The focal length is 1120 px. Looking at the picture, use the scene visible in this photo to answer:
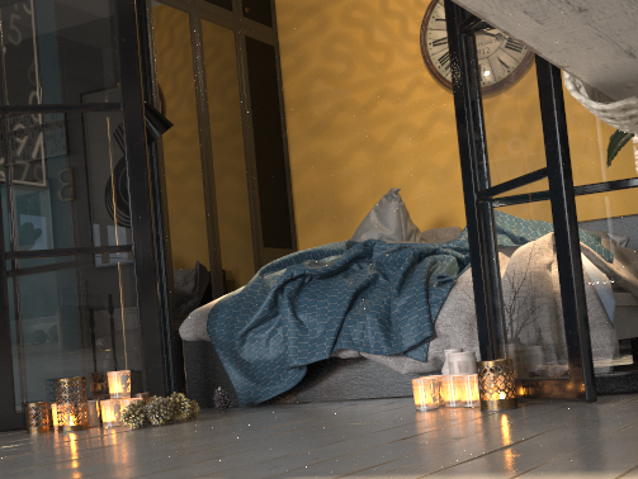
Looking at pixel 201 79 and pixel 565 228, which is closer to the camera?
pixel 565 228

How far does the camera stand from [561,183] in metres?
3.13

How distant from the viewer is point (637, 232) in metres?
3.47

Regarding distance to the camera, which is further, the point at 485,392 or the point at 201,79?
the point at 201,79

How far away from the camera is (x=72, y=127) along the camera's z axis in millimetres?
4251

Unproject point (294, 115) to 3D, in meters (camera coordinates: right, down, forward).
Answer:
(-0.15, -0.78, 7.07)

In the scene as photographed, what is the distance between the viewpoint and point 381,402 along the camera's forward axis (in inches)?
163

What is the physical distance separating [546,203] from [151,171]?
2955 mm

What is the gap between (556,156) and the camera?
3152mm

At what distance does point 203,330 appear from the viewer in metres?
4.70

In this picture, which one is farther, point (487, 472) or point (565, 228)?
point (565, 228)

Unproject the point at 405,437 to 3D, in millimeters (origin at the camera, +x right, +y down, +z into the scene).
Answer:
(194, 450, 2553)

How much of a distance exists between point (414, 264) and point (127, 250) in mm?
1111

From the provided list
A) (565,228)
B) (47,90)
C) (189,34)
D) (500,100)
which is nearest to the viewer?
(565,228)

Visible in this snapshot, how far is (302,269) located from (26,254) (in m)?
1.09

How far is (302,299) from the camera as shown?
14.8 feet

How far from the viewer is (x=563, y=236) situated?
3.14 meters

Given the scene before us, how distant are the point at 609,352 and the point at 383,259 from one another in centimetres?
125

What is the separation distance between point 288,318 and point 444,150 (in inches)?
98.0

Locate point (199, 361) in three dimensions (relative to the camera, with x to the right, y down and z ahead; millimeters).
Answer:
(-510, 523, 4764)

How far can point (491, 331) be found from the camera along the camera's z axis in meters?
3.62

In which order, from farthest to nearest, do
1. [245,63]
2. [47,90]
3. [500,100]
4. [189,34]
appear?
[245,63] > [189,34] > [47,90] > [500,100]

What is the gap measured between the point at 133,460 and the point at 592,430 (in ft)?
3.33
